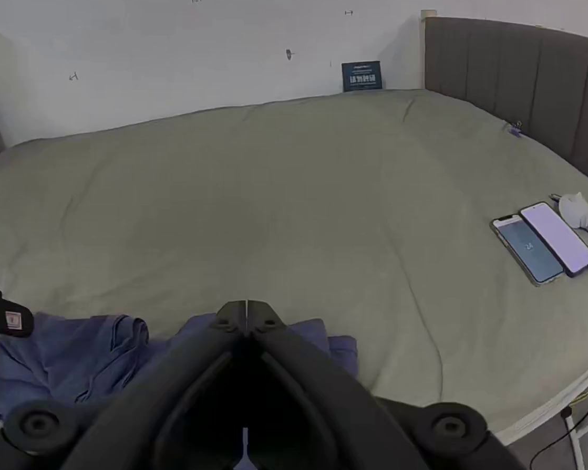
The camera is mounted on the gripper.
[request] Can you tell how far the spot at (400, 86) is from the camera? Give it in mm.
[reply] The depth is 1185 millimetres.
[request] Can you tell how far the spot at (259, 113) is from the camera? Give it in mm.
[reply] The depth is 969 millimetres.
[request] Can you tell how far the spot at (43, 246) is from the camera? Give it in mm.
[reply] The depth is 439 millimetres.
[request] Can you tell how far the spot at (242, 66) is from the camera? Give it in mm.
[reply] The depth is 1049 millimetres.
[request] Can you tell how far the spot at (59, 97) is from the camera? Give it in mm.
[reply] The depth is 977 millimetres.
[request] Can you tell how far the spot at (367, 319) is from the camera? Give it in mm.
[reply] The depth is 343 millimetres.
